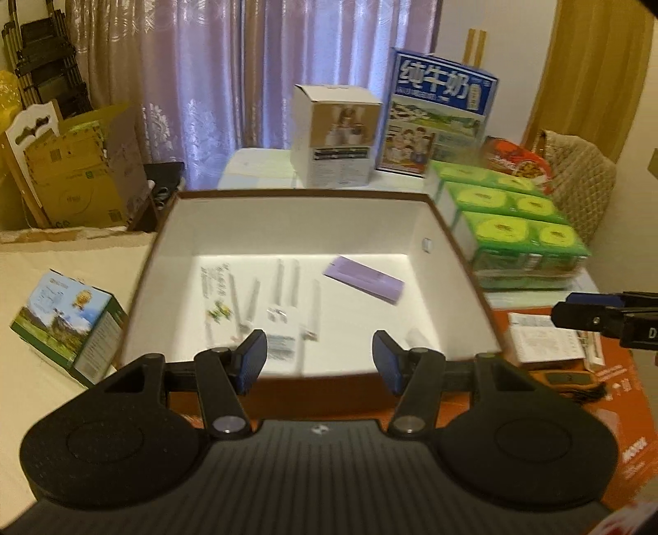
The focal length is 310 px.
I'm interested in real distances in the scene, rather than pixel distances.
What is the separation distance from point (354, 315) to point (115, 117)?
3.261 ft

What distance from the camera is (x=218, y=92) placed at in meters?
1.301

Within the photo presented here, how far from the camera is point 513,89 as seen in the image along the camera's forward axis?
26.34 inches

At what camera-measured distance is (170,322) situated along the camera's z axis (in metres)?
0.332

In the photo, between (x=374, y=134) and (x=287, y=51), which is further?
(x=287, y=51)

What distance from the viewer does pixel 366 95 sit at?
0.512 m

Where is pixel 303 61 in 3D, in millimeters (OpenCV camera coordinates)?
(-82, -954, 1241)

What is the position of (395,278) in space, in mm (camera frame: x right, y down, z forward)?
(101, 23, 411)

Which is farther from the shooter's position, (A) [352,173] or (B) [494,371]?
(A) [352,173]

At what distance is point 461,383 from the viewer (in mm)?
88

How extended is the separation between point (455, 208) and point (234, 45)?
4.193ft

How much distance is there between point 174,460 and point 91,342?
639mm

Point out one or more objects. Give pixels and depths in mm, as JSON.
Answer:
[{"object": "white-lined box", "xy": [448, 243], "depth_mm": 351}, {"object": "purple tube", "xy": [364, 280], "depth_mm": 414}]

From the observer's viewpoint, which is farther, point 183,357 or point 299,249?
point 299,249

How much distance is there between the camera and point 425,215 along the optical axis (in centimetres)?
41.0

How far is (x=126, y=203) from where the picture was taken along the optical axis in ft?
3.074

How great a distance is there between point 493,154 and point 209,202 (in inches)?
26.08

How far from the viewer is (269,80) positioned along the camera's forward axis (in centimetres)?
125.6
